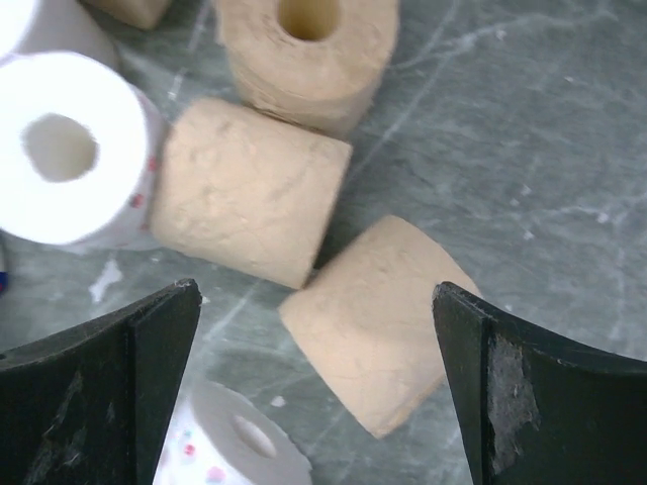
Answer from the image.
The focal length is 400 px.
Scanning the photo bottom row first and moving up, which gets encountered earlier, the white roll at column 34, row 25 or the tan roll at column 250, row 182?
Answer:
The tan roll.
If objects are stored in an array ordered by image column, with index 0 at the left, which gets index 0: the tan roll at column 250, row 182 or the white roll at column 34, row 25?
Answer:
The white roll.
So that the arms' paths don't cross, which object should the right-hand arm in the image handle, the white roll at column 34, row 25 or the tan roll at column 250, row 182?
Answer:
The tan roll.
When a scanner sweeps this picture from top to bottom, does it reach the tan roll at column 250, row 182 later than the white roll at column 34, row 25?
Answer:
Yes.
